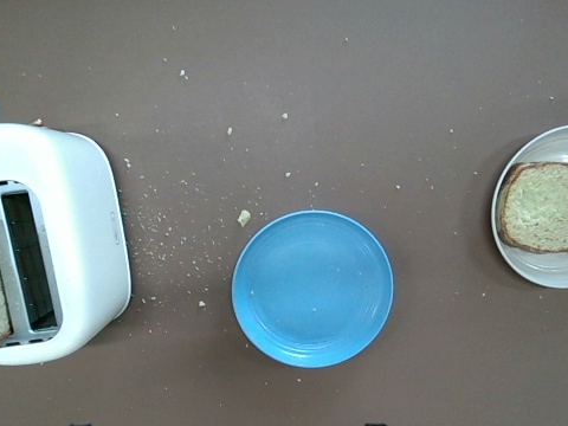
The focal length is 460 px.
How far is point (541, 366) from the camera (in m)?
0.610
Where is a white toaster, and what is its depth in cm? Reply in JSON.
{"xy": [40, 181], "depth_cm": 39.9}
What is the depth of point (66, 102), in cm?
54.0
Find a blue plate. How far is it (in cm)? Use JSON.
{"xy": [311, 282], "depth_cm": 57.8}
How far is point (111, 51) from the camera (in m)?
0.532
